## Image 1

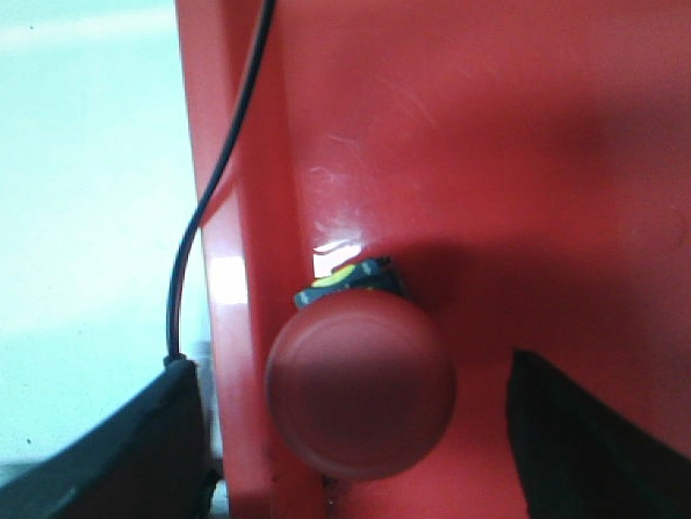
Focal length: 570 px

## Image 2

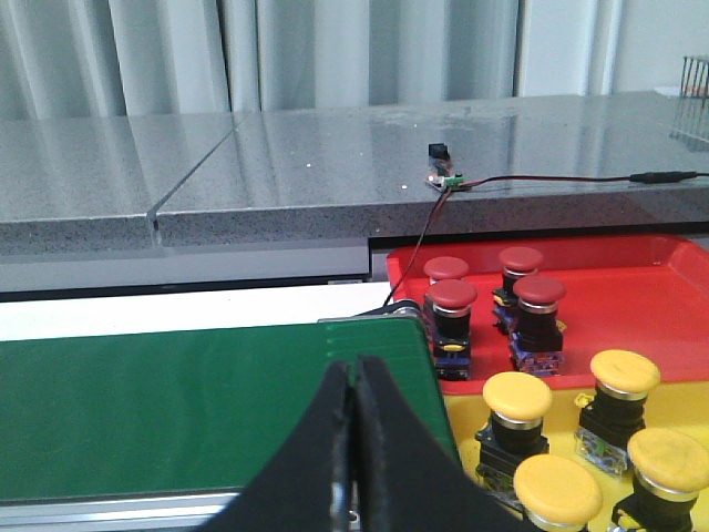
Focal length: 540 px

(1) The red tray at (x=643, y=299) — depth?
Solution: about 0.540 m
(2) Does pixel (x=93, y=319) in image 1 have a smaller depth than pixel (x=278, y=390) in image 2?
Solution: yes
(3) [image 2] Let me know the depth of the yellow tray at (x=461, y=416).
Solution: about 0.380 m
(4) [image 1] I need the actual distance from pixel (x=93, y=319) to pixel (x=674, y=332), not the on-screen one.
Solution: about 0.192 m
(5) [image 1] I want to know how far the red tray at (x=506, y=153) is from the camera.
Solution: about 0.182 m
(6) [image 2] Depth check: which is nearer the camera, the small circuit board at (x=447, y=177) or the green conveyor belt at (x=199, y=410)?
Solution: the green conveyor belt
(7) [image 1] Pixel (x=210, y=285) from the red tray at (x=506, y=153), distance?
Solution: about 0.101 m
